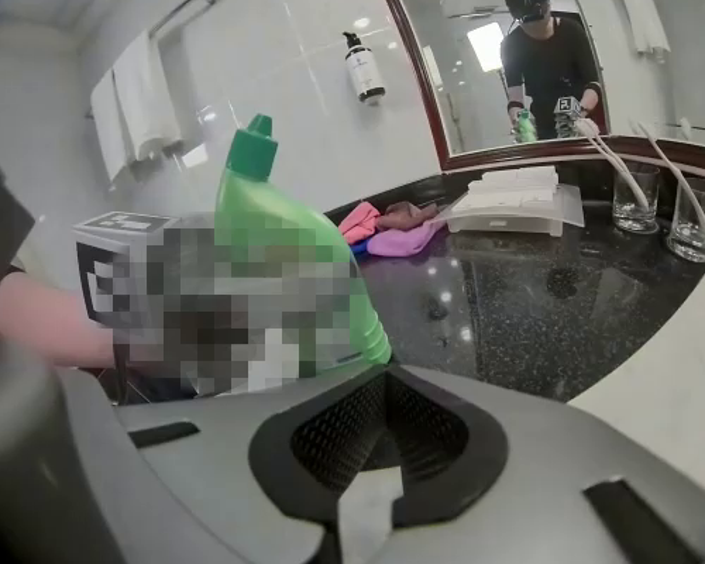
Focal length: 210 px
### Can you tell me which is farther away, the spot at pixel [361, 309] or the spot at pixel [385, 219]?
The spot at pixel [385, 219].

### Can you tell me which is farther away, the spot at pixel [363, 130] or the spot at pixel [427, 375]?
The spot at pixel [363, 130].

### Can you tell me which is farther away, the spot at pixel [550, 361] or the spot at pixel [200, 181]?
The spot at pixel [200, 181].

